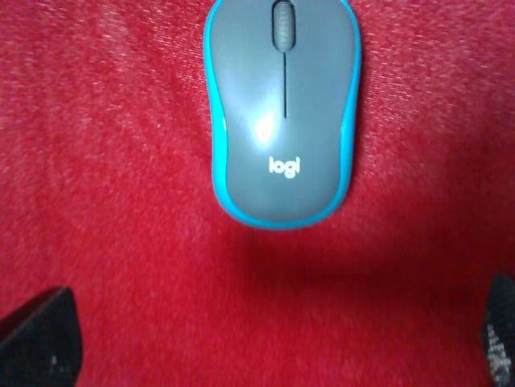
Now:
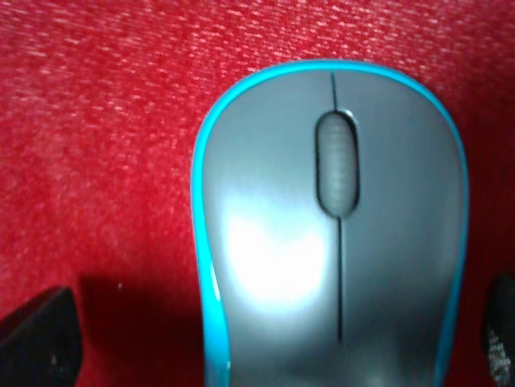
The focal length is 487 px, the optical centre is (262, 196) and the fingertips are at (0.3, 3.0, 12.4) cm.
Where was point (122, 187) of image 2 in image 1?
[160, 61]
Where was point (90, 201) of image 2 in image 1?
[141, 69]
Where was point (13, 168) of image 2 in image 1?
[95, 49]
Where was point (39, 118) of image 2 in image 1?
[112, 17]
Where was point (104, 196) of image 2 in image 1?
[149, 67]
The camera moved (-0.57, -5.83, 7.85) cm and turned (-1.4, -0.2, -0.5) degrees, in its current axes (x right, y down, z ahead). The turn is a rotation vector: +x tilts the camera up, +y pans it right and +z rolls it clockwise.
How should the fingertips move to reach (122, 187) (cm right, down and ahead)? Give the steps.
Match in image 1: (160, 61)
Lens distortion: small
Without the rotation = (160, 61) rotated by (1.4, 0.2, 0.5) degrees = (162, 47)
Shift in y = 47 - 187 = -140 px
Pixels from centre = 47 - 196 = -149 px
Depth = (focal length * move down - pixels from centre * move ahead) / shift = (487 * (-5.83) - (-149) * 7.85) / (-140) = (-2839.21 - (-1169.65)) / (-140) = -1669.56 / (-140) = 11.9 cm
Right of the camera = (x - centre x) * depth / focal length = (122 - 262) * 11.9 / 487 = -3.4 cm
Down from the camera = (y - centre y) * depth / focal length = (187 - 196) * 11.9 / 487 = -0.2 cm
From the fingertips = (right, down, depth) - fingertips = (-3.4, -0.2, 11.9) - (0.3, 3.0, 12.4) = (-3.7, -3.2, -0.5) cm
Is that point where the fingertips would close? no
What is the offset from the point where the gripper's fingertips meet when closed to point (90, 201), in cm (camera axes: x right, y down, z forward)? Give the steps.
Match in image 1: (141, 69)
Lens distortion: small
Without the rotation = (141, 69) rotated by (1.4, 0.2, 0.5) degrees = (143, 55)
Shift in y = 55 - 201 = -146 px
Pixels from centre = 55 - 196 = -141 px
Depth = (focal length * move down - pixels from centre * move ahead) / shift = (487 * (-5.83) - (-141) * 7.85) / (-146) = (-2839.21 - (-1106.85)) / (-146) = -1732.36 / (-146) = 11.9 cm
Right of the camera = (x - centre x) * depth / focal length = (90 - 262) * 11.9 / 487 = -4.2 cm
Down from the camera = (y - centre y) * depth / focal length = (201 - 196) * 11.9 / 487 = 0.1 cm
From the fingertips = (right, down, depth) - fingertips = (-4.2, 0.1, 11.9) - (0.3, 3.0, 12.4) = (-4.5, -2.9, -0.5) cm
Is that point where the fingertips would close? no
